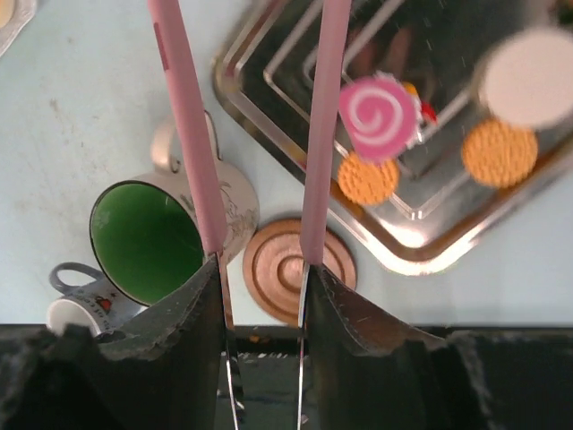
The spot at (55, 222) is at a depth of 17.7 inches.
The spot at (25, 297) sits 19.9 inches from the camera.
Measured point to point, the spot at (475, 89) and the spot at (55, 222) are 18.0 inches apart.
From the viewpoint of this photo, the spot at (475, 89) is 11.2 inches away.
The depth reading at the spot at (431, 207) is 12.6 inches.
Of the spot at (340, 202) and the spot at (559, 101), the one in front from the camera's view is the spot at (559, 101).
